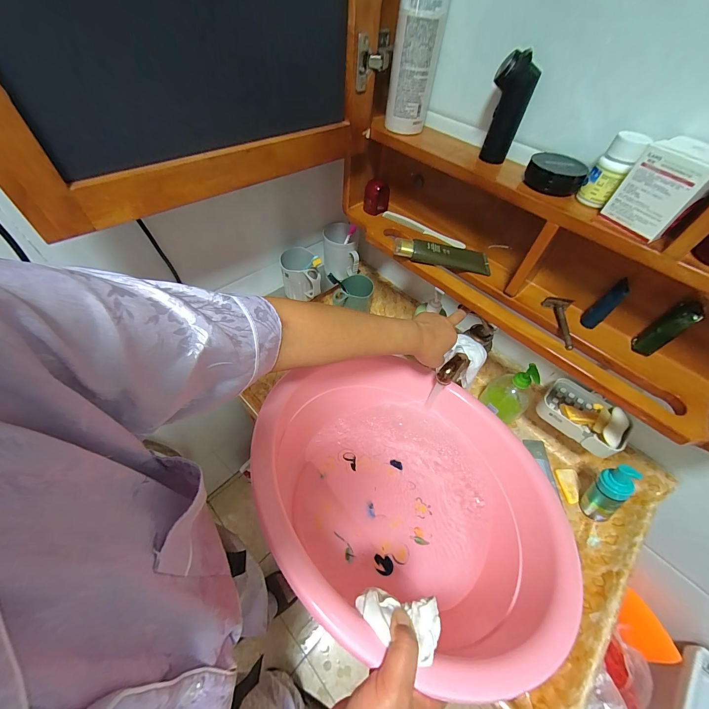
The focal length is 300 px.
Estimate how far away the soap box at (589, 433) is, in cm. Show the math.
Edges: (543, 393), (626, 443)
True span ≈ 17.8 cm
Span in the image = √((626 - 543)² + (443 - 393)²) = 97 px
Distance from the camera = focal length · true span / span in the image = 300 · 17.8 / 97 = 55.1 cm
